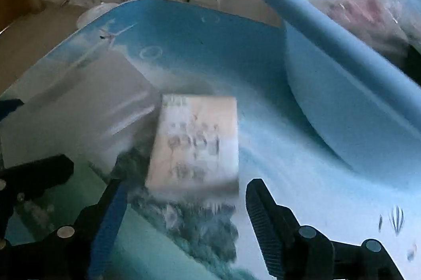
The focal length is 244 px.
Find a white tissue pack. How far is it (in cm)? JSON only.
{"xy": [198, 141], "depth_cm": 13.0}
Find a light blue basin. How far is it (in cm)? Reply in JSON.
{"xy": [360, 112], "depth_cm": 8.3}
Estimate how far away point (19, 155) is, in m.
0.148
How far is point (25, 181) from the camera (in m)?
0.099
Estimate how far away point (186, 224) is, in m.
0.124
